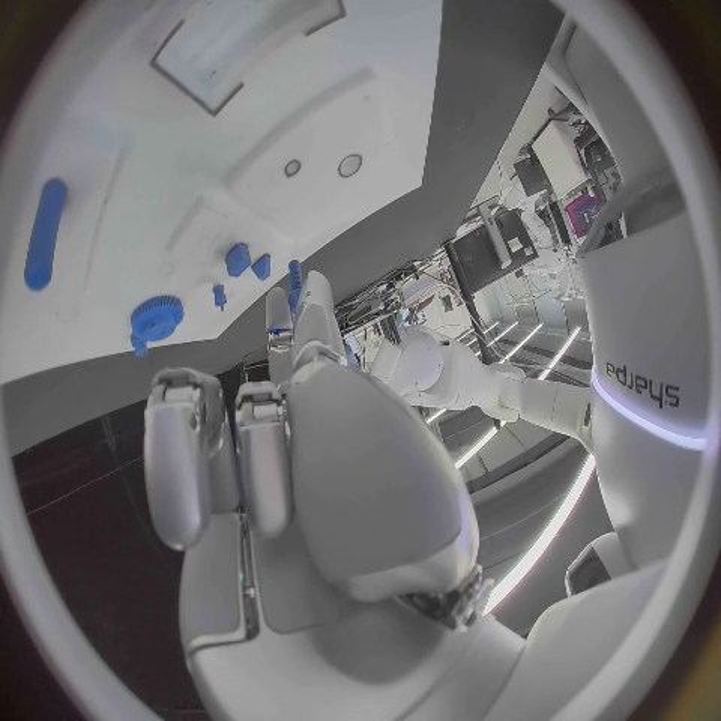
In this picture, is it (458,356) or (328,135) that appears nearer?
(328,135)

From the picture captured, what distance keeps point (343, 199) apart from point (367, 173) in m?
0.033

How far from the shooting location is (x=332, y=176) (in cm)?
14.8

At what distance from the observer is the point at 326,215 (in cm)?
19.9

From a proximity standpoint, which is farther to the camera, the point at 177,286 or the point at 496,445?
the point at 496,445

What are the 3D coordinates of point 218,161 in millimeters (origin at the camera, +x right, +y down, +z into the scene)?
(-83, -97, 85)

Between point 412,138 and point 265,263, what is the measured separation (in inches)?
7.10

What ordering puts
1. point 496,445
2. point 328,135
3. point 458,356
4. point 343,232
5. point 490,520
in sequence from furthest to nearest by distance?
1. point 496,445
2. point 490,520
3. point 458,356
4. point 343,232
5. point 328,135

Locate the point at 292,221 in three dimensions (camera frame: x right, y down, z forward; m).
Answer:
(-0.061, -0.110, 0.178)

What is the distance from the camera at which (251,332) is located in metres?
0.447

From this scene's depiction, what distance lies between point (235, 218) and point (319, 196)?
0.077m

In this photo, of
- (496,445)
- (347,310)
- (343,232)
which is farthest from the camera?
(496,445)

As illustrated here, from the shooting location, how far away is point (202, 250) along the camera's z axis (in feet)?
0.451

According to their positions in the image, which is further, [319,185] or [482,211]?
[482,211]

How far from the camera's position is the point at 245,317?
1.152 feet

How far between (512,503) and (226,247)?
351.1cm

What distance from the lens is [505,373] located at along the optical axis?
405 millimetres

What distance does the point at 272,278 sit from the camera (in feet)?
0.881

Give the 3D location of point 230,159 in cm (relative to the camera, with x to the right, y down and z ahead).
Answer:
(-7.7, -10.0, 8.9)

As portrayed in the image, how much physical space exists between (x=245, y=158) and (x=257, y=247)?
0.300 ft

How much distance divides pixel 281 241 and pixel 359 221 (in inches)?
4.44

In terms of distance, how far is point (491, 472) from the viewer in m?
2.810

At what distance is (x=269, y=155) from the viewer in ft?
0.334
